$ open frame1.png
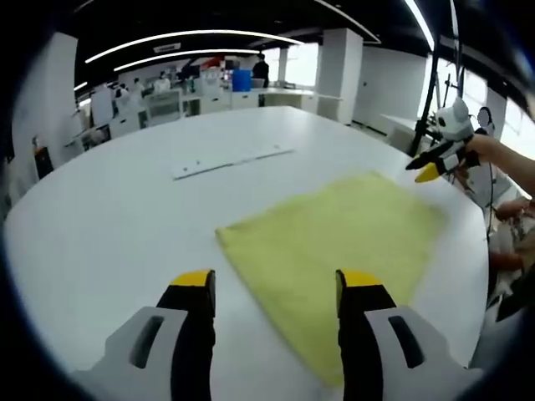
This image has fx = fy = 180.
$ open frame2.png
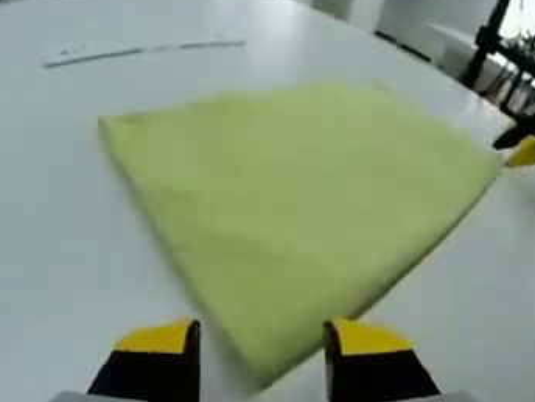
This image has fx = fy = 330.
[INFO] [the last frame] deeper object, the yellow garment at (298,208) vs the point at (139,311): The yellow garment at (298,208)
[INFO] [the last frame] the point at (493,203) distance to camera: 27 centimeters
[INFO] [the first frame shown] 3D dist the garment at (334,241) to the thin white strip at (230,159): 27 centimeters
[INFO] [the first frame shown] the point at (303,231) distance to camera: 22 centimeters
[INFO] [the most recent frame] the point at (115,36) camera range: 39 centimeters
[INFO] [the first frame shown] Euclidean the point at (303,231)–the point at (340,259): 6 centimeters
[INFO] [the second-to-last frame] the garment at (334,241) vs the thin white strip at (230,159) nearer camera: The garment
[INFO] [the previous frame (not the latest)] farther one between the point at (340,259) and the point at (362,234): The point at (362,234)
